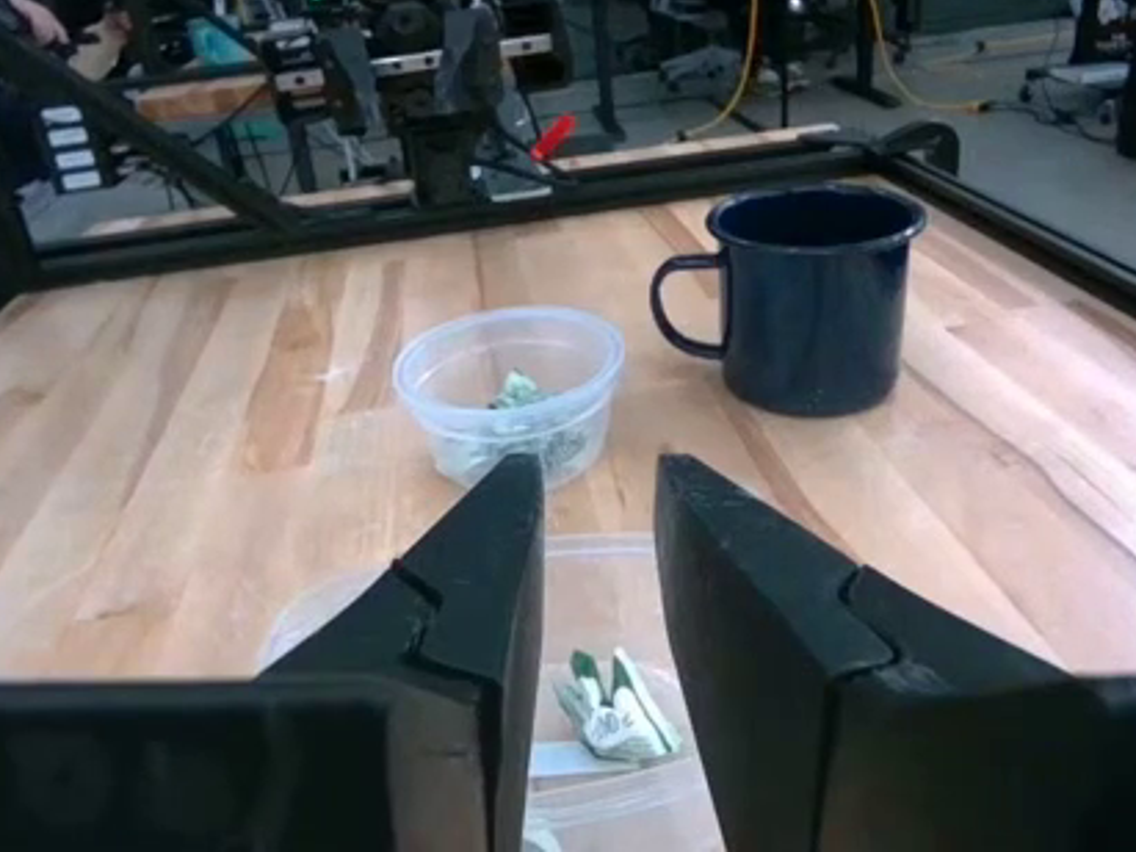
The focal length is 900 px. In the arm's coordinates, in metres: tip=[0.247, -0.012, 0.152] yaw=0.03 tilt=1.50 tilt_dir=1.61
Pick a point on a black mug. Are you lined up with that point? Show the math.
Black mug: at (808, 261)
Where the gripper would land if lowered straight down: below the image
Error right in the image: about 0.100 m
Error up in the image: about 0.287 m
Image right, in the arm's axes = (cos(yaw), sin(yaw)) = (cos(0.03), sin(0.03)) = (1.000, 0.030)
Image up, in the arm's axes = (-sin(yaw), cos(yaw)) = (-0.030, 1.000)
Move = error right * image right + error up * image up = 0.100 * (1.000, 0.030) + 0.287 * (-0.030, 1.000) = (0.091, 0.290) m
New position = tip + move = (0.247, -0.012) + (0.091, 0.290) = (0.338, 0.278) m
Distance to move = sqrt(0.091^2 + 0.290^2) = 0.304 m
Lined up (within 0.02 m)? 0.304 >= 0.02, so no
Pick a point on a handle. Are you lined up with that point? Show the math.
Handle: at (692, 261)
Where the gripper would land if lowered straight down: below the image
Error right in the image: about 0.056 m
Error up in the image: about 0.341 m
Image right, in the arm's axes = (cos(yaw), sin(yaw)) = (cos(0.03), sin(0.03)) = (1.000, 0.030)
Image up, in the arm's axes = (-sin(yaw), cos(yaw)) = (-0.030, 1.000)
Move = error right * image right + error up * image up = 0.056 * (1.000, 0.030) + 0.341 * (-0.030, 1.000) = (0.046, 0.343) m
New position = tip + move = (0.247, -0.012) + (0.046, 0.343) = (0.293, 0.331) m
Distance to move = sqrt(0.046^2 + 0.343^2) = 0.346 m
Lined up (within 0.02 m)? 0.346 >= 0.02, so no
